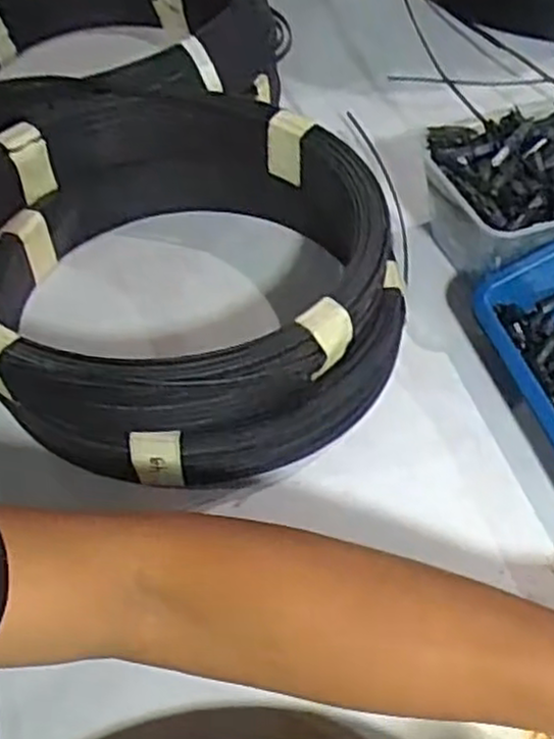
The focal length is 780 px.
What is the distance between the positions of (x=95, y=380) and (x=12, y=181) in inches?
7.96

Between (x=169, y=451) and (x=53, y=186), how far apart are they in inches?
8.66

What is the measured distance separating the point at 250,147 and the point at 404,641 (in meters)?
0.375

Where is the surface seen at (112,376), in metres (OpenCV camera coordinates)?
(-0.078, 0.004, 0.387)

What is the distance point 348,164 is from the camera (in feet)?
1.669

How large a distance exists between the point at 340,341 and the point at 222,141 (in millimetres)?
214

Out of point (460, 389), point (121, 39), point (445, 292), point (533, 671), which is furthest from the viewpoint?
point (121, 39)

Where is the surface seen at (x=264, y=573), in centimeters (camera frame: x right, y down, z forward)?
(-0.5, 7.9, 30.1)

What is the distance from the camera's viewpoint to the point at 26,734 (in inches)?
13.96

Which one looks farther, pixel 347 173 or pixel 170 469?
pixel 347 173

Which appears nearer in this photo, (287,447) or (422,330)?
(287,447)

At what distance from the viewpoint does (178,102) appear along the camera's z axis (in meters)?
0.556

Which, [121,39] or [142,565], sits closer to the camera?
[142,565]

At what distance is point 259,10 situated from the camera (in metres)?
0.694

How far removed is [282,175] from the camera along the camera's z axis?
56.0cm

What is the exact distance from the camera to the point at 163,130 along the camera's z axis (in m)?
0.569

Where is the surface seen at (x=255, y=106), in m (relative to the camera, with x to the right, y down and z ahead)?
(-0.013, -0.172, 0.547)

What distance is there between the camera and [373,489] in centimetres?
44.6

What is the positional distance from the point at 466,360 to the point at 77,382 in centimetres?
25.1

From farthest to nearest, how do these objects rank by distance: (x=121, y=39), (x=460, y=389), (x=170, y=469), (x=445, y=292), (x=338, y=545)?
(x=121, y=39) → (x=445, y=292) → (x=460, y=389) → (x=170, y=469) → (x=338, y=545)

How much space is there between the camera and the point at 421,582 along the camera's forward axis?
1.011ft

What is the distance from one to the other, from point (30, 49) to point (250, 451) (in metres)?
0.480

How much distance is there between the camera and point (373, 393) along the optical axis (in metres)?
0.473
